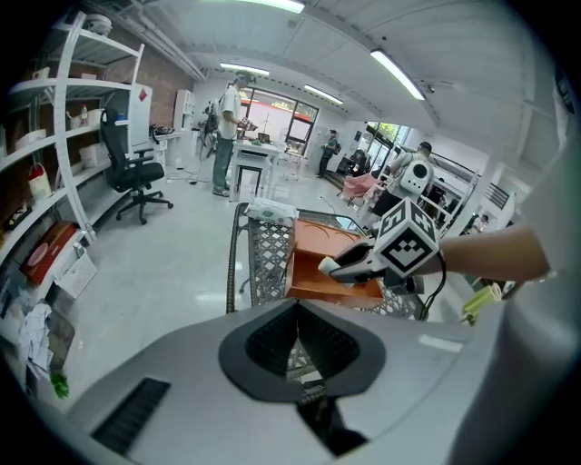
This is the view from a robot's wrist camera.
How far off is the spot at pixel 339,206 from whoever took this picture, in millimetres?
~2930 mm.
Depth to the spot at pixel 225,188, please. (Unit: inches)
~78.9 in.
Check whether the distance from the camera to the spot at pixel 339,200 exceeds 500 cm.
No.
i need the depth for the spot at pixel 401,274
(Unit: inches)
~6.4 in.
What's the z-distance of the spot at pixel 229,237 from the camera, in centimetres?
~133.6 cm.
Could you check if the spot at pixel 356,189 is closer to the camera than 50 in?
No.
